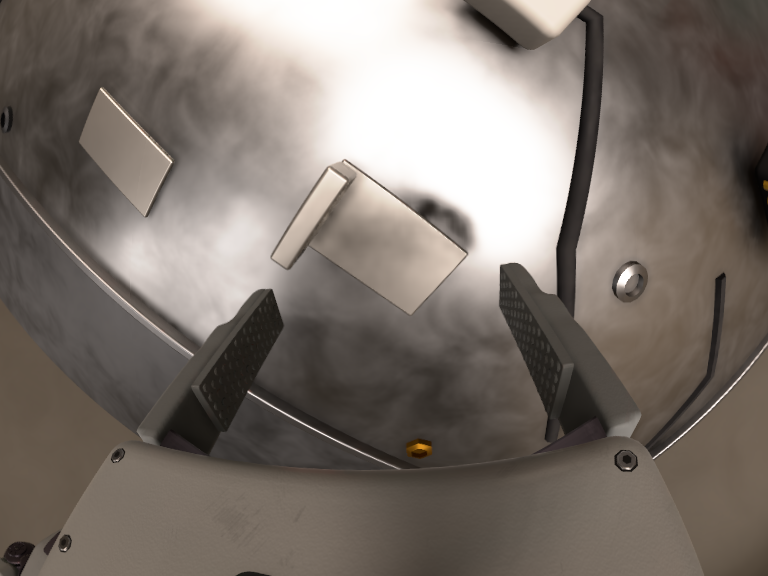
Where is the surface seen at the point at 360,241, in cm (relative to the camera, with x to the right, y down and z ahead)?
(-1.3, -2.6, 18.0)

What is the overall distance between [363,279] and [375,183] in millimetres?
57

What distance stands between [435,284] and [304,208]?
91 mm

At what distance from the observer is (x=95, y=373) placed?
30.2 centimetres

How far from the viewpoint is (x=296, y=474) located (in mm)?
45

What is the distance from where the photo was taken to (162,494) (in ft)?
0.127

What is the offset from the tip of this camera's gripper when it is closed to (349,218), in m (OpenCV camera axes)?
(-0.019, -0.043, 0.028)

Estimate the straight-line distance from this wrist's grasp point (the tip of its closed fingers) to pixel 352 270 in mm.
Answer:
49

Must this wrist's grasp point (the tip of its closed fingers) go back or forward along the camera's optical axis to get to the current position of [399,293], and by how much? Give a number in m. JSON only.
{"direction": "forward", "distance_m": 0.047}

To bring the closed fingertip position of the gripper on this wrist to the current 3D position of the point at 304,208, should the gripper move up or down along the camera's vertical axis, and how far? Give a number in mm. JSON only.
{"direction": "up", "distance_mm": 39}

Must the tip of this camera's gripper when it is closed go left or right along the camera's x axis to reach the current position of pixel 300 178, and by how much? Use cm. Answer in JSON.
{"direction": "left", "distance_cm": 4.7}

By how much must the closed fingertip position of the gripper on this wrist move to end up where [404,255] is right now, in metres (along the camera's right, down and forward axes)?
(0.011, -0.023, 0.036)

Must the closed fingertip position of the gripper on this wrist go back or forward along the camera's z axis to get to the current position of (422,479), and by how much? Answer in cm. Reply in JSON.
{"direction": "back", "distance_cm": 10.5}

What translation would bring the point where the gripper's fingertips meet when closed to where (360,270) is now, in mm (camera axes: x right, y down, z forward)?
(-14, -15, 42)

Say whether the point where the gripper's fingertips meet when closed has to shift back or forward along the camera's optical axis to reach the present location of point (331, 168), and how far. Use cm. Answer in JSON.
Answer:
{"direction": "back", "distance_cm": 1.8}

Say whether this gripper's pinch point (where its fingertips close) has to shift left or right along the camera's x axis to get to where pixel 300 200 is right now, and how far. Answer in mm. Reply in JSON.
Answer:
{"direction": "left", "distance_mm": 47}

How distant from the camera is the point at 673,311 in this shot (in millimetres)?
190

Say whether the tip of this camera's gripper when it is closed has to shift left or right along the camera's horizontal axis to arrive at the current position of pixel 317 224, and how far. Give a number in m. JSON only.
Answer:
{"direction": "left", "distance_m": 0.030}

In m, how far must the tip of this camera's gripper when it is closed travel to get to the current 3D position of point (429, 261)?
0.049

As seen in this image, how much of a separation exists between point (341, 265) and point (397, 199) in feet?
0.166
